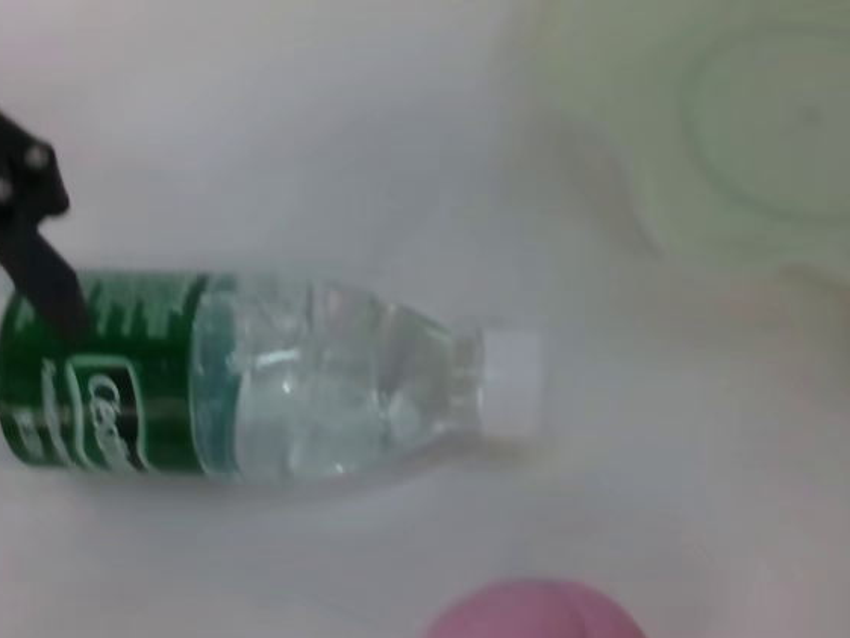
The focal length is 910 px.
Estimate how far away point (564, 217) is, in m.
0.326
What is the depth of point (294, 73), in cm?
36.3
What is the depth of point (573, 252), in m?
0.319
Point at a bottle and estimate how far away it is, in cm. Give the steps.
Pixel: (237, 378)
Edges: (221, 478), (229, 275)
Size in the image = sqrt((229 - 221)^2 + (478 - 275)^2) = 203 px
Actual size: about 5.8 cm
Depth = focal length * actual size / size in the image = 910 * 5.8 / 203 = 26.0 cm
